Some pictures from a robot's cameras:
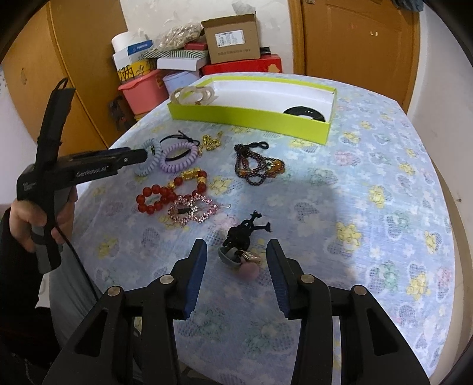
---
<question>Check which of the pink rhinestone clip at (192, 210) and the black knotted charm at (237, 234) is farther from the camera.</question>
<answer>The pink rhinestone clip</answer>
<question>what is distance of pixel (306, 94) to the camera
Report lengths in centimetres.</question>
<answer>Approximately 28.8cm</answer>
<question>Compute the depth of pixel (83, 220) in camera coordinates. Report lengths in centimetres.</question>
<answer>Approximately 19.3cm</answer>
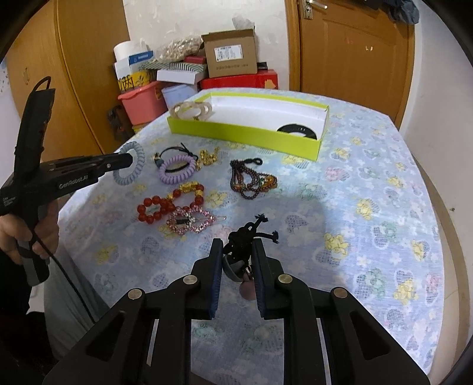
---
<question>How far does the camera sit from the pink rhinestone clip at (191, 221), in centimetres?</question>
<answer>Approximately 18.2cm</answer>
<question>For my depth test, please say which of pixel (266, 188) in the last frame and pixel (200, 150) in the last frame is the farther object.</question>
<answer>Pixel (200, 150) in the last frame</answer>
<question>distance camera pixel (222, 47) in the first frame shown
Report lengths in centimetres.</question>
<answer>Approximately 64.5cm</answer>
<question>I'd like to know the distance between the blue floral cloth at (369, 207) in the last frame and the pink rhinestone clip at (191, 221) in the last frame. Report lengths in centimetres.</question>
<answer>Approximately 20.0cm</answer>
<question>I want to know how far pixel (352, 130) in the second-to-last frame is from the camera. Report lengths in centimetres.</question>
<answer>Approximately 22.0cm</answer>
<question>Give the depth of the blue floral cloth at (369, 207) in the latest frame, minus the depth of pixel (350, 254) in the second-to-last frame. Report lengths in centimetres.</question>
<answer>4.4cm</answer>
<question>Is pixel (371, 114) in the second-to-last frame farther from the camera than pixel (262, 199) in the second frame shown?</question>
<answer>Yes</answer>
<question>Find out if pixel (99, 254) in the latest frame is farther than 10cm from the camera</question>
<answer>Yes</answer>
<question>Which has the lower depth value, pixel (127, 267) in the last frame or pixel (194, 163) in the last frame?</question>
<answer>Pixel (127, 267) in the last frame</answer>
